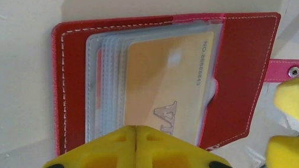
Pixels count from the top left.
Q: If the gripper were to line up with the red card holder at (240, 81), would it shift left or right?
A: Looks like right.
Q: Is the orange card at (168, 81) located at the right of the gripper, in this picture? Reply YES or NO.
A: YES
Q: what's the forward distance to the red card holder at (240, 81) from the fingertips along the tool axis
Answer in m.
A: Looks like 0.07 m.
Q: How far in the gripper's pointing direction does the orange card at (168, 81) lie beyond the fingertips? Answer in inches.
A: Roughly 1 in ahead of the tips.
